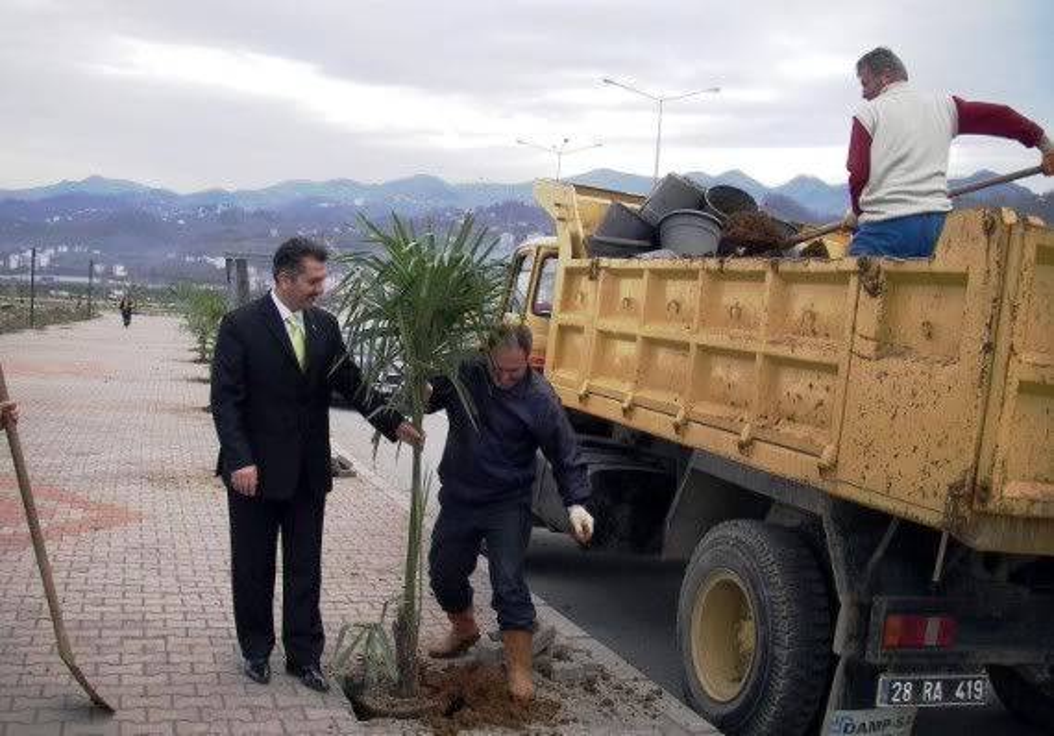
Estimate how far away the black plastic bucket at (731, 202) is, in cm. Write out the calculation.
Opposite edges: (705, 201), (756, 201)
True span ≈ 34.1 cm
Span in the image = 756 − 705 = 51 px
Focal length ≈ 1170 px
Distance from the camera = focal length × true span / span in the image = 1170 × 34.1 / 51 = 782.3 cm
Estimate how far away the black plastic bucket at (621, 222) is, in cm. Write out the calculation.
Opposite edges: (594, 230), (655, 237)
True span ≈ 41.0 cm
Span in the image = √((655 − 594)² + (237 − 230)²) = 61 px
Distance from the camera = focal length × true span / span in the image = 1170 × 41.0 / 61 = 786.4 cm
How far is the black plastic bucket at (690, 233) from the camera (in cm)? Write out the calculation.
Opposite edges: (658, 233), (722, 233)
True span ≈ 39.9 cm
Span in the image = 722 − 658 = 64 px
Distance from the camera = focal length × true span / span in the image = 1170 × 39.9 / 64 = 729.4 cm
